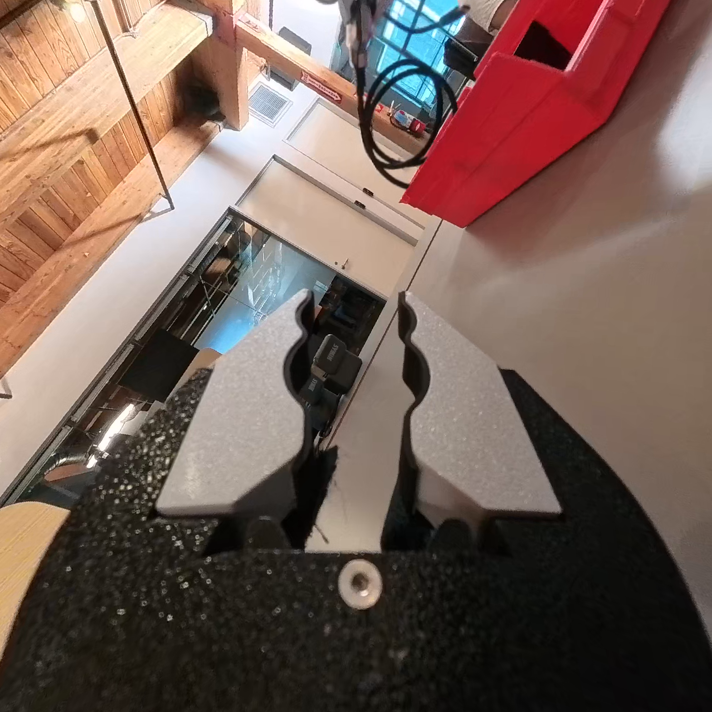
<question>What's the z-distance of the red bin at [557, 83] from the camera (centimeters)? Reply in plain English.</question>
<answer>The depth of the red bin at [557, 83] is 25.0 centimetres.</answer>
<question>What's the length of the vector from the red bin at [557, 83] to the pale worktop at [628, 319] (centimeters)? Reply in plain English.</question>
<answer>In the real scene, the red bin at [557, 83] and the pale worktop at [628, 319] are separated by 20.5 centimetres, point to point.</answer>
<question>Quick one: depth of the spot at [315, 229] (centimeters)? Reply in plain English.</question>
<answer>The spot at [315, 229] lies at roughly 451.8 centimetres from the camera.</answer>
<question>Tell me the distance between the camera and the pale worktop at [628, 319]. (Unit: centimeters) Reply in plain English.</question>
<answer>In this image, the depth of the pale worktop at [628, 319] is roughly 16.0 centimetres.</answer>
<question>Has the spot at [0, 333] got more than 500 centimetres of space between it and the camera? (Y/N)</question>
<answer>N.</answer>
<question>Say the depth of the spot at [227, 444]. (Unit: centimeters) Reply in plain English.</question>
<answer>The photo places the spot at [227, 444] at a depth of 7.5 centimetres.</answer>
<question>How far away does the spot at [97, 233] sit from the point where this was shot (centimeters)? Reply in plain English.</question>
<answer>The spot at [97, 233] appears at a camera distance of 371.4 centimetres.</answer>
